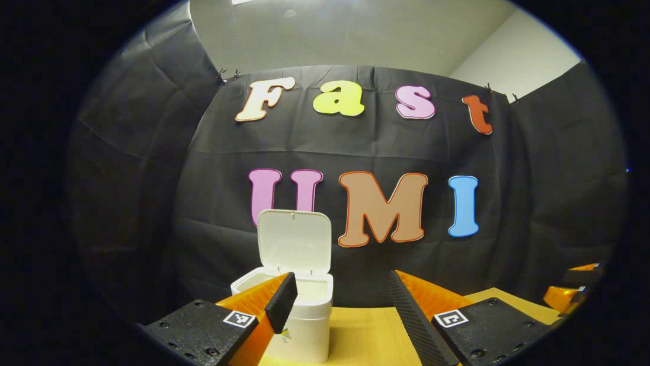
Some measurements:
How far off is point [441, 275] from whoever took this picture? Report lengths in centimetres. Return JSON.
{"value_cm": 55.8}

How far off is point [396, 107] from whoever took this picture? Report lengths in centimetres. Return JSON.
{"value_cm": 69.8}

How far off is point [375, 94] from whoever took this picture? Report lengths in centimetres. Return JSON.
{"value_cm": 72.7}

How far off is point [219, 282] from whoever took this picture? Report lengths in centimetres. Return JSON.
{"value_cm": 65.9}

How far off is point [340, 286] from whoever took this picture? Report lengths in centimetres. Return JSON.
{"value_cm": 61.0}

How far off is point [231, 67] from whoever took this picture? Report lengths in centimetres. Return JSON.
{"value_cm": 183.1}

